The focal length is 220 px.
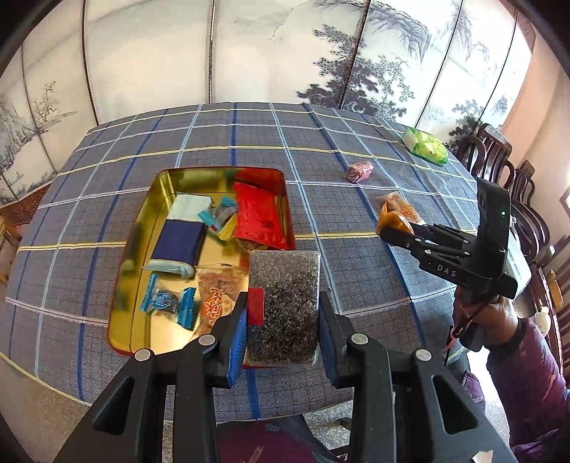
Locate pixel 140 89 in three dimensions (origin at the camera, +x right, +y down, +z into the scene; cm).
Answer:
(-51.4, -54.9, 51.3)

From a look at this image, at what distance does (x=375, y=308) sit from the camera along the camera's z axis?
24.0 centimetres

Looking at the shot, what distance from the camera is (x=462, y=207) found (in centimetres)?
41.3

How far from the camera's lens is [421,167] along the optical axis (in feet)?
1.57

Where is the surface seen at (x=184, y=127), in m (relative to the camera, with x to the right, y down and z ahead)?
(-0.235, -0.270, 0.427)

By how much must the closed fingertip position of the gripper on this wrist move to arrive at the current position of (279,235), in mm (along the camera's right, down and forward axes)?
(-5, -42, 119)

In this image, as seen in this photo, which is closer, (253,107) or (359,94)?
(253,107)

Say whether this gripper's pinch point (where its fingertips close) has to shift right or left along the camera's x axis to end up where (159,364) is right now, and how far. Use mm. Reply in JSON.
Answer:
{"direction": "left", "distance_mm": 46}

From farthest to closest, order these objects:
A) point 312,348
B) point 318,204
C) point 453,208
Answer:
point 453,208 → point 318,204 → point 312,348

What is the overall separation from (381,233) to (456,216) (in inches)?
12.39

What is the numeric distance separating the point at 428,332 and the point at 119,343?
13.99 inches

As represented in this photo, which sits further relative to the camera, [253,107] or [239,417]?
[253,107]

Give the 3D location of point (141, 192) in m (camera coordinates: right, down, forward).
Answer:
(-0.229, -0.080, 0.295)

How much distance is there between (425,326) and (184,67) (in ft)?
3.00

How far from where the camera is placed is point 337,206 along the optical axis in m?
0.33

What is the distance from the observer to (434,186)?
43.3 cm

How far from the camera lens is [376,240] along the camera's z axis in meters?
0.30

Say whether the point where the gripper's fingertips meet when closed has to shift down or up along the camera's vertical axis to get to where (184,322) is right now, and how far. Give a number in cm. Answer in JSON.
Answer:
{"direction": "down", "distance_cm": 4.5}

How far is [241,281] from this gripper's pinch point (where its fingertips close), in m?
0.10

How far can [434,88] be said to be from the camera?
26.53 inches

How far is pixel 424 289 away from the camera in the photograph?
0.26 metres

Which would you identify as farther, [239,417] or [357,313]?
[357,313]

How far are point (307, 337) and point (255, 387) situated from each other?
0.416 ft

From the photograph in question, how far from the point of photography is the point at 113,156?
347 millimetres

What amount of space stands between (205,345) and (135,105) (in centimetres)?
90.3

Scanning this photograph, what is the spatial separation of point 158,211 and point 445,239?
1.261ft

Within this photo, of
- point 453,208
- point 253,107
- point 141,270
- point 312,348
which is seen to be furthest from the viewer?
point 253,107
